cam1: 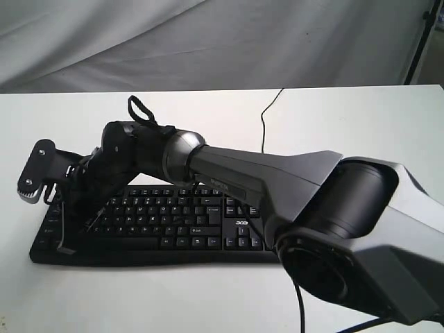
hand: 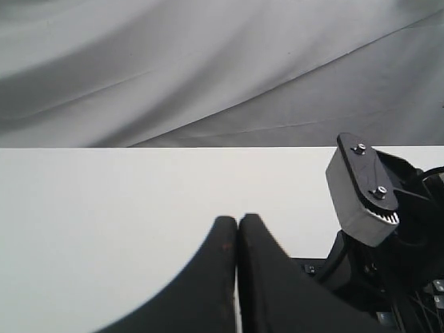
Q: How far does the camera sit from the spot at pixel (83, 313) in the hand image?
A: I'd say 35.5 centimetres.
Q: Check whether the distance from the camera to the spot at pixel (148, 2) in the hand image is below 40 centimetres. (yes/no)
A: No
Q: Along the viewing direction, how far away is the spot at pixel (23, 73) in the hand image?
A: Its depth is about 100.5 centimetres.
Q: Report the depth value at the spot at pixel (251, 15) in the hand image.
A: Approximately 97.4 centimetres.
